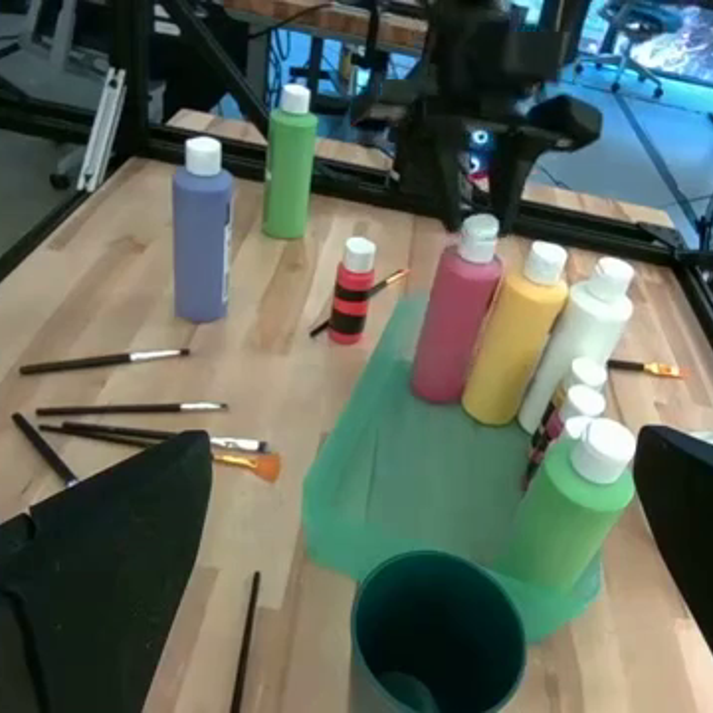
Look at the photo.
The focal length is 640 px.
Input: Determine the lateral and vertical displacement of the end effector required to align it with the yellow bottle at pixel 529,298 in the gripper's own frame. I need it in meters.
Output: 0.099 m right, then 0.074 m down
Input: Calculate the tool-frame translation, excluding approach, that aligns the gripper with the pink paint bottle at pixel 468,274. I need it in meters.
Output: 0.055 m right, then 0.059 m down
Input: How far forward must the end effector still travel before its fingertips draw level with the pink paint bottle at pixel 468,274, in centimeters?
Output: 37.0 cm
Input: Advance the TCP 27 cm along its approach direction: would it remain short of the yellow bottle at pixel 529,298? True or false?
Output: true
